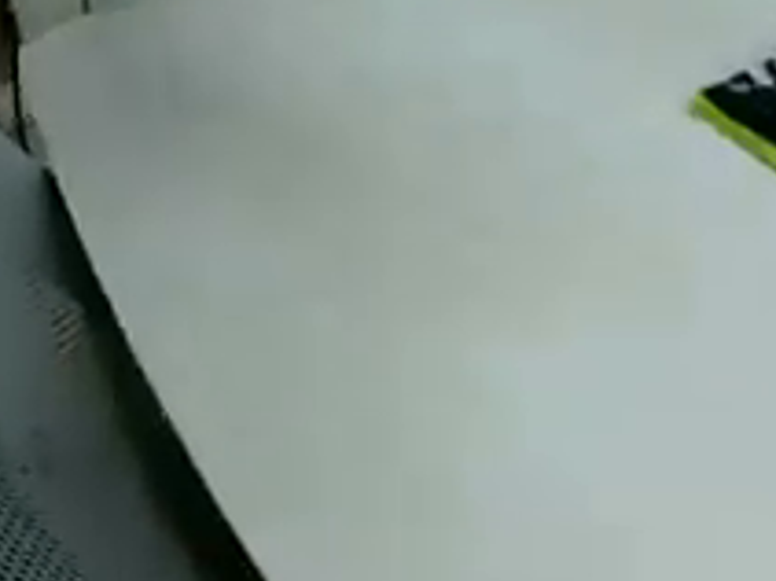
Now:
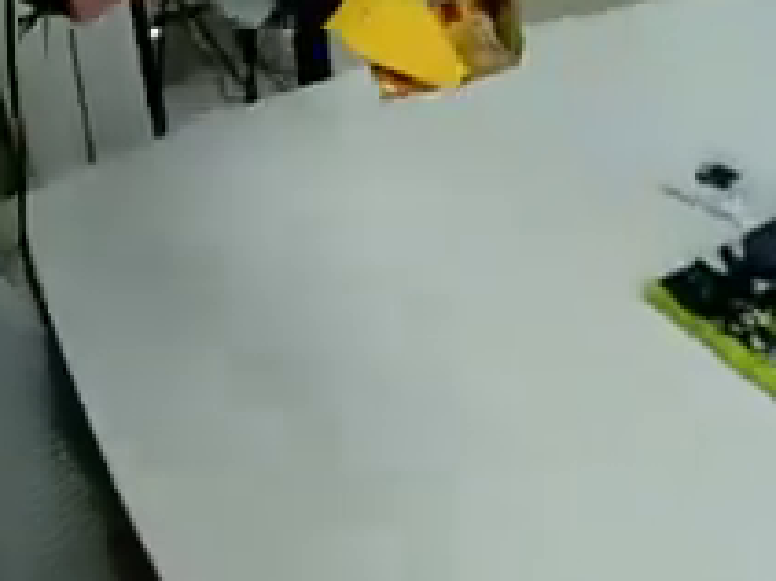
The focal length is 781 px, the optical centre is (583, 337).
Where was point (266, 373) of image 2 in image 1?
[286, 194]
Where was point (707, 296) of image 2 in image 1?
[755, 108]
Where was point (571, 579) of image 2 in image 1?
[625, 398]
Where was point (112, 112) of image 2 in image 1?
out of view
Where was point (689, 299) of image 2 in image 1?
[736, 110]
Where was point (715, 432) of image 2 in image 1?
[772, 247]
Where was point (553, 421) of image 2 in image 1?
[599, 232]
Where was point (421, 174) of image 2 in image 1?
out of view
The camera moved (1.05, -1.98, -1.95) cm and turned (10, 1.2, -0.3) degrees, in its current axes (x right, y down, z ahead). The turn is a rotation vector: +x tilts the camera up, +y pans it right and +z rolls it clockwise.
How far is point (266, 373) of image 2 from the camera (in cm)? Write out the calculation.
Match in image 1: (286, 194)
Lens distortion: too large to triangulate
Depth: about 28.4 cm
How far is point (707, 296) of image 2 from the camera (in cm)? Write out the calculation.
Match in image 1: (755, 108)
Lens distortion: too large to triangulate
Depth: about 33.6 cm
